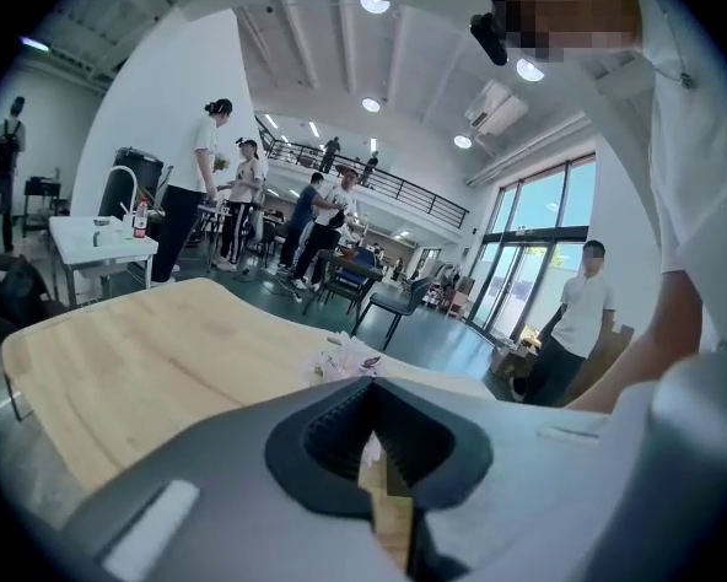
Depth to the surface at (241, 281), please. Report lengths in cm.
185.3 cm
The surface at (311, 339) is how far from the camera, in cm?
62.7 cm
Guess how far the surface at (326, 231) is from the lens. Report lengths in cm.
217.8 cm
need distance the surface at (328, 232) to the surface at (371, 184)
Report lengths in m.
4.577 m
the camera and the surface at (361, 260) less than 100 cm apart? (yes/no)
no
